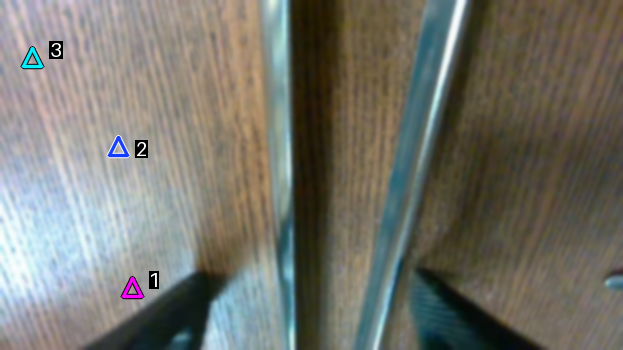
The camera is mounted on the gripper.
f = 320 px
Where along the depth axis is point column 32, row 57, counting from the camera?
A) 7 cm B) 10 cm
A) 7 cm
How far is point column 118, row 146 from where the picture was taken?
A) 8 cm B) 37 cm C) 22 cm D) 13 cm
A) 8 cm
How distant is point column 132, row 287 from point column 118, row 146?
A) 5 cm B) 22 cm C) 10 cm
A) 5 cm
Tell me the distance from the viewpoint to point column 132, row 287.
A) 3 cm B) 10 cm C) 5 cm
B) 10 cm
